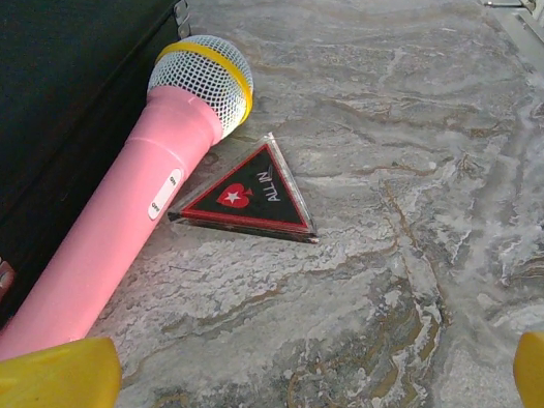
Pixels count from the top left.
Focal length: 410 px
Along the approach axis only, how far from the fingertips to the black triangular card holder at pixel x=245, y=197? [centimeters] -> 10.6 centimeters
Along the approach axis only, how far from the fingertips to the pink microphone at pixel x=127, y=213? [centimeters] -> 7.2 centimeters
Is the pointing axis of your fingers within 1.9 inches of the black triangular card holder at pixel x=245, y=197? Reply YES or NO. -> YES
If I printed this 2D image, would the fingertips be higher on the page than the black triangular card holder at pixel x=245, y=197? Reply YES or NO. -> NO
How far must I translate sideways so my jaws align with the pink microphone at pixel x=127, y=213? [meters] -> Left: 0.074 meters
